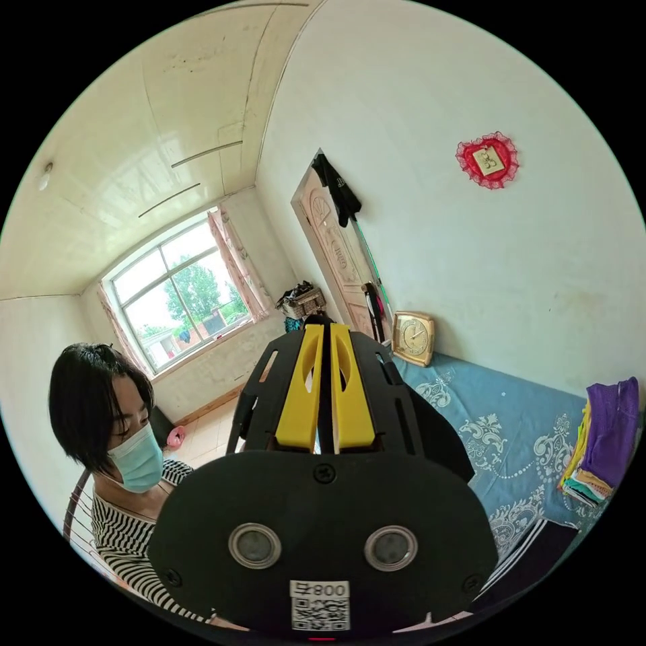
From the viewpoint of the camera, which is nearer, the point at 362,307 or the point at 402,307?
the point at 402,307

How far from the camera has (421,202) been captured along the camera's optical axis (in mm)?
910

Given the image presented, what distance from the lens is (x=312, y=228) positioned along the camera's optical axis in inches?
96.59

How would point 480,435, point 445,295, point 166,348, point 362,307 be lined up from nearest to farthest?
point 480,435
point 445,295
point 362,307
point 166,348

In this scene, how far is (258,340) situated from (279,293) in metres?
1.049

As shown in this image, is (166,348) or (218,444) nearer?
(218,444)

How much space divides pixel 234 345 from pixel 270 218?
2.695m

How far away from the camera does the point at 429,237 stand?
1.002 m

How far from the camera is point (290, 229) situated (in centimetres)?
292.6

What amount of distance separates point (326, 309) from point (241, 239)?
2235 mm

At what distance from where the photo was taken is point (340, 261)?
2.187 metres

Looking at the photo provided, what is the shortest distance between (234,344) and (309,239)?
8.131ft

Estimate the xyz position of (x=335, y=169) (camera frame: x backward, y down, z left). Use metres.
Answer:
(-1.312, -1.392, -0.081)

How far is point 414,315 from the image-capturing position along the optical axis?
140.1 cm

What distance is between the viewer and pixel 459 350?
1.188 metres

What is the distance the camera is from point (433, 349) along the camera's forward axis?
143.3cm

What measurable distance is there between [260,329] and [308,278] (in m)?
1.403

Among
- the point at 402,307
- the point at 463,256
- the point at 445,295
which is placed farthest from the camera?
the point at 402,307

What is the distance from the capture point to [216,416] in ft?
10.517

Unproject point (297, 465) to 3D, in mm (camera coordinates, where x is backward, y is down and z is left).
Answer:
(-48, 41, 9)

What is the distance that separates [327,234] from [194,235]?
122.13 inches

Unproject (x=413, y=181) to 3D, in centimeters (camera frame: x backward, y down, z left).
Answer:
(-86.1, -88.8, -52.8)
